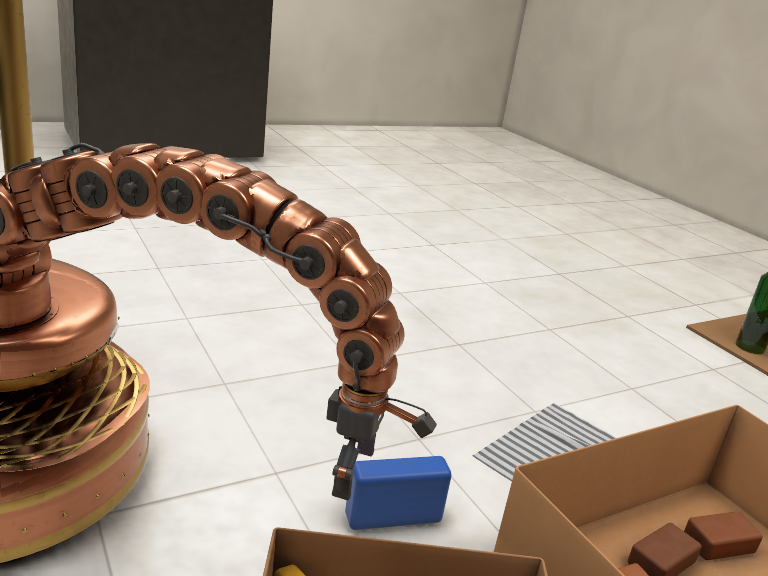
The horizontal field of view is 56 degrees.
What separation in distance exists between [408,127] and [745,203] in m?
2.09

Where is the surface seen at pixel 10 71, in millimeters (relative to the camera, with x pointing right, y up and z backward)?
(-647, 375, -1243)

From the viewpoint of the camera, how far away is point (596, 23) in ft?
13.86

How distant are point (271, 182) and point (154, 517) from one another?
74.0 cm

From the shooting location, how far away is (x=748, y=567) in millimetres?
1410

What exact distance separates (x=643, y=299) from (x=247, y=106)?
197.8 centimetres

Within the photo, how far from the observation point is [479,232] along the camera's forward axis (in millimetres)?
3007

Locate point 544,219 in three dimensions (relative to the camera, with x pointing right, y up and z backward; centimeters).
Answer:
(73.5, 31.4, -328.5)

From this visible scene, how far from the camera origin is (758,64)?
339.2 cm

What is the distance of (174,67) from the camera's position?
123.70 inches

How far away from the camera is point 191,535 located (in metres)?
1.31

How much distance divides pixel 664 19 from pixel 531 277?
2059mm

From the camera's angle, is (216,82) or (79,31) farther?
(216,82)

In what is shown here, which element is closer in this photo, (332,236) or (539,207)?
(332,236)

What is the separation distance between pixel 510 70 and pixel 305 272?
4.38 meters

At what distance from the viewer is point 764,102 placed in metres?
3.38

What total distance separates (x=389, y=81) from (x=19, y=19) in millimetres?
3455

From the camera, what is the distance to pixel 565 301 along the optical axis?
97.56 inches

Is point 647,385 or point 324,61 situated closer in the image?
point 647,385

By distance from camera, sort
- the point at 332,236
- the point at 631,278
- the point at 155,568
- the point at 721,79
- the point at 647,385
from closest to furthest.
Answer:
the point at 332,236 < the point at 155,568 < the point at 647,385 < the point at 631,278 < the point at 721,79

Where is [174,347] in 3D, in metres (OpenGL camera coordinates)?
(-0.549, -0.156, -1.879)

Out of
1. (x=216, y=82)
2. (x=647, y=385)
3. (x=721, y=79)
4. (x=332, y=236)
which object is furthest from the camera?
(x=721, y=79)

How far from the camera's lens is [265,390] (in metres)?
1.75
